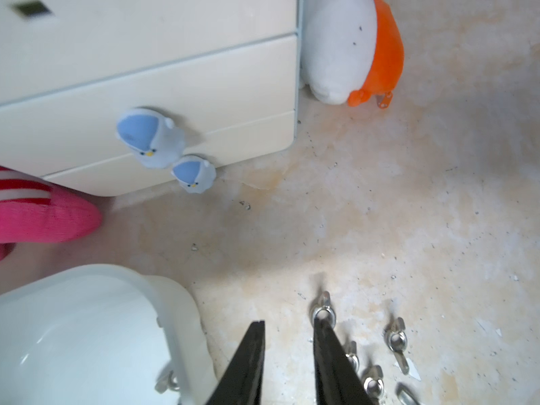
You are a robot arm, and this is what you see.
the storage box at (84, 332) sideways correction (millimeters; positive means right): -163
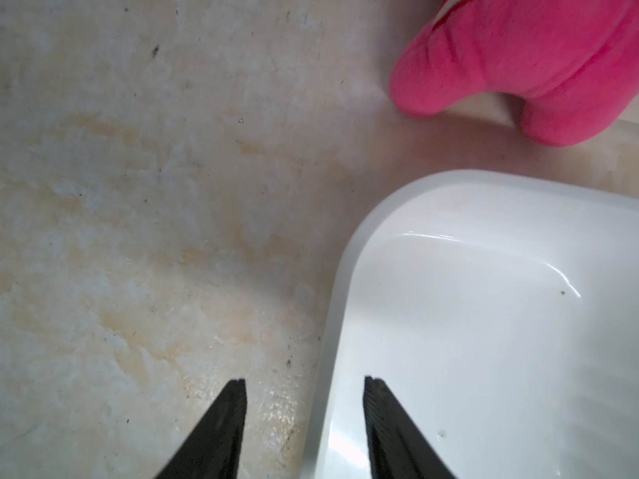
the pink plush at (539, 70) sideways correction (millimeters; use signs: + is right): +92
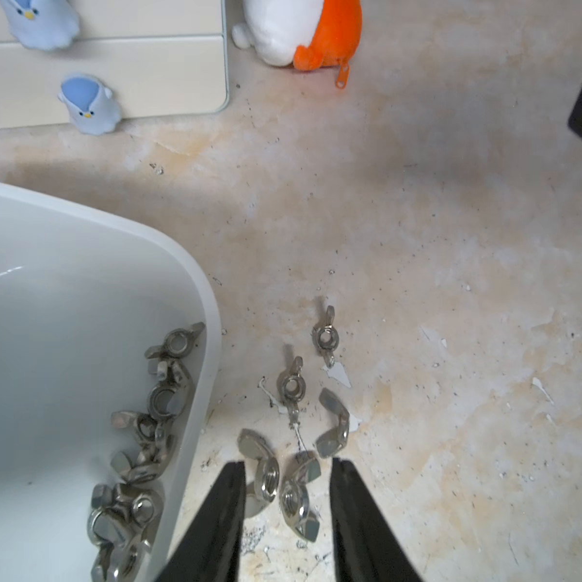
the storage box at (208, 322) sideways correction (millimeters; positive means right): -38
